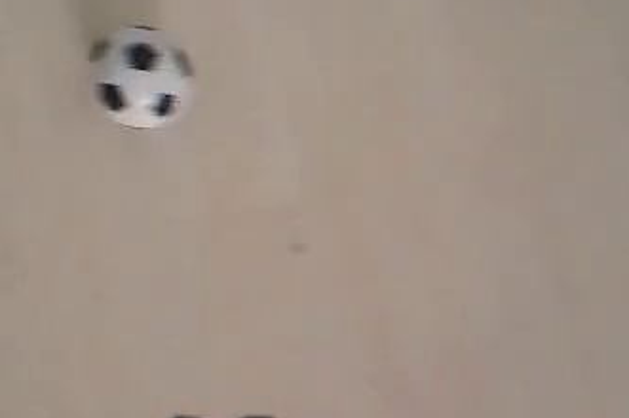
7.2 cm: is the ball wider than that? no
